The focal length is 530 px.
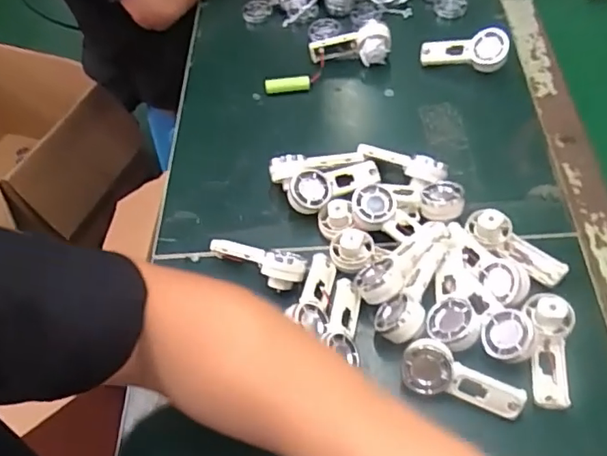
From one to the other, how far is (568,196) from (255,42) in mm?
421

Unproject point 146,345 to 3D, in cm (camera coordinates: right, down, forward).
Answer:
(-9.1, 7.0, 30.6)

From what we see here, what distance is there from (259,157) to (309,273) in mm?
149

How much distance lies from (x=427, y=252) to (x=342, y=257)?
75 millimetres

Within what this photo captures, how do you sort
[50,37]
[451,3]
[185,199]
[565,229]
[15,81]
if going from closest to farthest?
[565,229], [185,199], [451,3], [15,81], [50,37]

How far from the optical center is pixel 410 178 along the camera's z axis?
0.515m

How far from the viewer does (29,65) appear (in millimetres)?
1392

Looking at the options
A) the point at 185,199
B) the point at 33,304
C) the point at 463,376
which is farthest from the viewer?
the point at 185,199

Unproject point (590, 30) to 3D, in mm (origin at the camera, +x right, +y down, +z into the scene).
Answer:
(382, -256, 739)

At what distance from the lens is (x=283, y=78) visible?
63.1cm

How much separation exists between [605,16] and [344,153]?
44.5 cm

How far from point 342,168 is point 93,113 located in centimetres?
85.4

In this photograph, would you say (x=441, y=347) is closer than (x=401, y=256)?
Yes

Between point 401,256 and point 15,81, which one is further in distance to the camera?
point 15,81

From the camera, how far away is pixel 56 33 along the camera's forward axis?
175.1cm

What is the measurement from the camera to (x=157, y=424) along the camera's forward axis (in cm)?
41.5

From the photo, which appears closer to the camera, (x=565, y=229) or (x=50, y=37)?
(x=565, y=229)

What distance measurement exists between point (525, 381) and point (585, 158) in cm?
25.7

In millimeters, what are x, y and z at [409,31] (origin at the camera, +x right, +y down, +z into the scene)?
(133, -238, 694)

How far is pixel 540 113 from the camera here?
589mm

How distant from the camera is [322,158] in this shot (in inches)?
21.00

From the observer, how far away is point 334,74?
65.2 cm

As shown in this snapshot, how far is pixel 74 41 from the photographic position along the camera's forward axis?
68.13 inches
